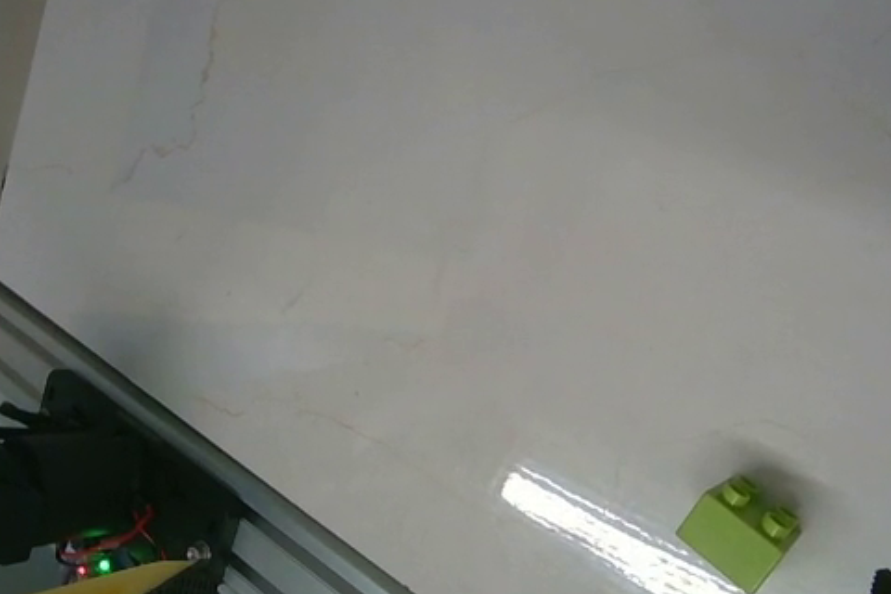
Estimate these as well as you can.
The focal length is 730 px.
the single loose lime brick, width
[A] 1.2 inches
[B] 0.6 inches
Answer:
A
